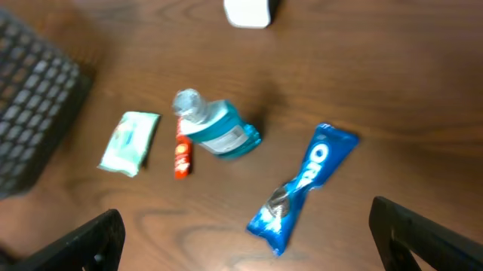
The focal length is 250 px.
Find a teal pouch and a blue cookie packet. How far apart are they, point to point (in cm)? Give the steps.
Teal pouch: pixel (128, 146), depth ≈ 46.0 cm
Blue cookie packet: pixel (333, 144), depth ≈ 33.3 cm
Gap in the image plane ≈ 33.6 cm
Depth gap = 46.0 − 33.3 = 12.7 cm
Straight-line distance = √(gap in the image plane² + depth gap²) = √(33.6² + 12.7²) = 35.9 cm
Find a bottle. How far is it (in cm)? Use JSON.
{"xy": [212, 124], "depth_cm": 29.0}
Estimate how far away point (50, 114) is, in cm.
53.3
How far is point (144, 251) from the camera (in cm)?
40.6
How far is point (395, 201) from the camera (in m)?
0.31
